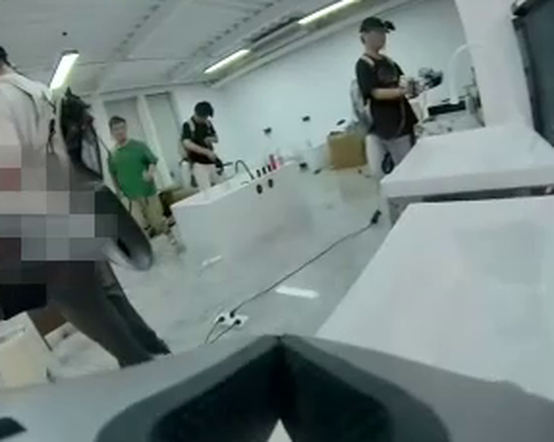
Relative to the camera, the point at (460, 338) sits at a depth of 26 centimeters.
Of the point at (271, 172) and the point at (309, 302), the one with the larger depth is the point at (271, 172).
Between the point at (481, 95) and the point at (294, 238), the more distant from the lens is the point at (294, 238).
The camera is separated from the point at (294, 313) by 162 centimeters.
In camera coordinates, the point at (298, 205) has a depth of 342 centimeters.
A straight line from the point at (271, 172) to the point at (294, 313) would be 184 centimeters long.
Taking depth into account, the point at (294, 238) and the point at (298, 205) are 84 centimeters apart.
